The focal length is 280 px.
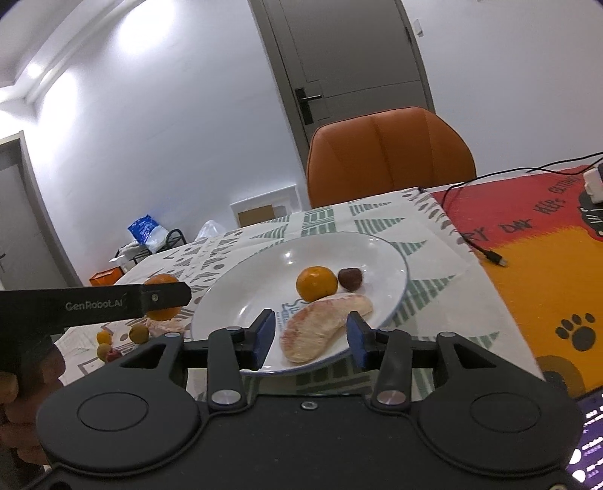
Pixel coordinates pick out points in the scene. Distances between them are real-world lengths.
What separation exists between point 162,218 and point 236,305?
1.956 m

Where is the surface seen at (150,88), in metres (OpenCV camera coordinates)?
(-1.117, -1.125, 1.499)

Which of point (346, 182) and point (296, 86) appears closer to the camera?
point (346, 182)

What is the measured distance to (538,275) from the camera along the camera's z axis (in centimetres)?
21.1

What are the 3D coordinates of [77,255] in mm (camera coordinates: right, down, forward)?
(-2319, 63, 2099)

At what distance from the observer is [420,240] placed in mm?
328

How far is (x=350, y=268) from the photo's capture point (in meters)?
0.275

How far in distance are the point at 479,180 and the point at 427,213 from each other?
0.746ft

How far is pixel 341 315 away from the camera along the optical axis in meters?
0.229

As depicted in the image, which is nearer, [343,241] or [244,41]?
[343,241]

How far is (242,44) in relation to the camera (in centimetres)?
137.0

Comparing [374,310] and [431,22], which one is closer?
[374,310]

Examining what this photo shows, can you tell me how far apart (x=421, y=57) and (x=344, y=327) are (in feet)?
5.749

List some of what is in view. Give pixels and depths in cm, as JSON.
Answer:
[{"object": "dark chestnut-like fruit", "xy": [351, 278], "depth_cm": 26.9}, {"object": "pomelo segment", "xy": [324, 326], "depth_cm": 22.2}]

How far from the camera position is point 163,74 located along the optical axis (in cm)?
145.9

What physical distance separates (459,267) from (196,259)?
44.2 centimetres

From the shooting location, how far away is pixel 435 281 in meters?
0.253

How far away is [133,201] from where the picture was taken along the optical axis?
74.05 inches
